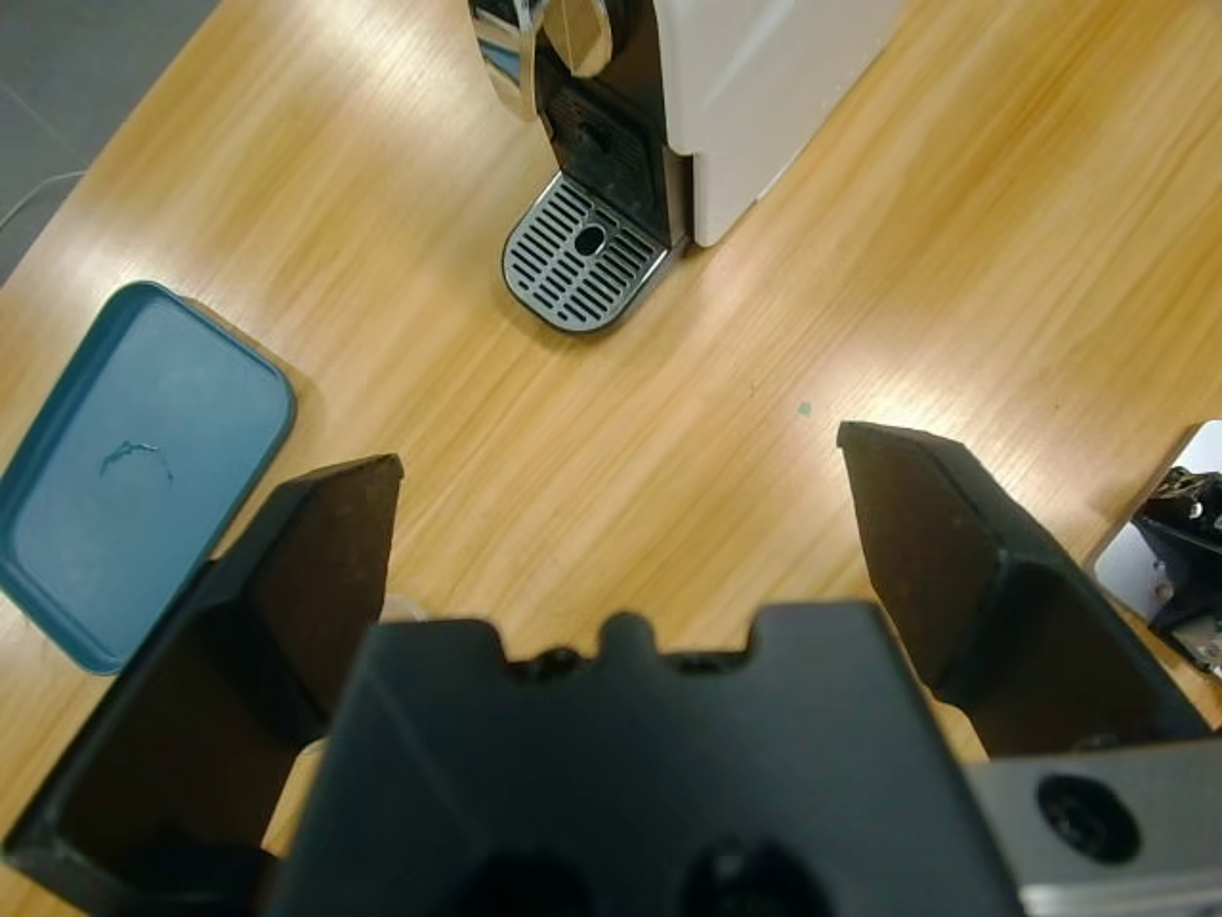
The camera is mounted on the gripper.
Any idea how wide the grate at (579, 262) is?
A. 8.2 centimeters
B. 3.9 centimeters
A

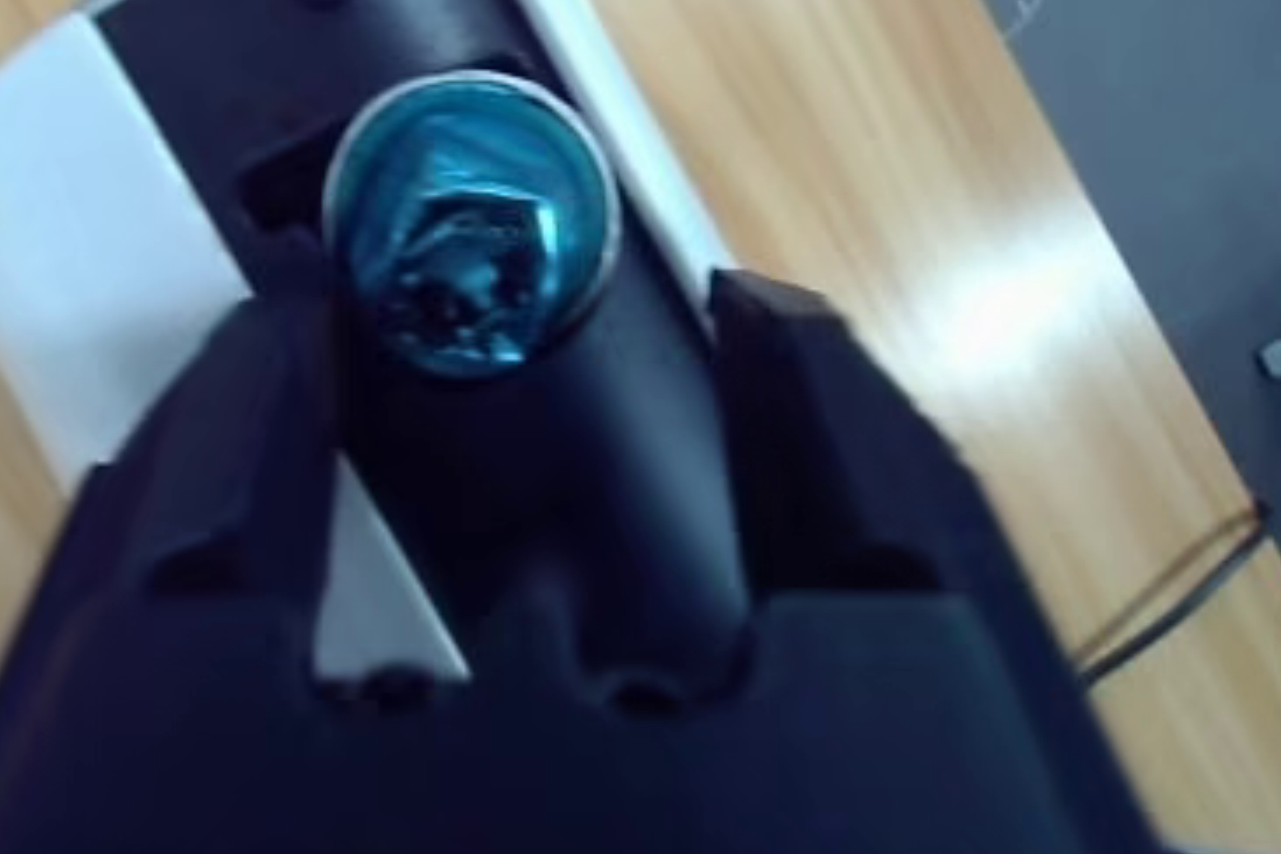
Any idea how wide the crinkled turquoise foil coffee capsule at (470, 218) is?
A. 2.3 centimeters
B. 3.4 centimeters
B

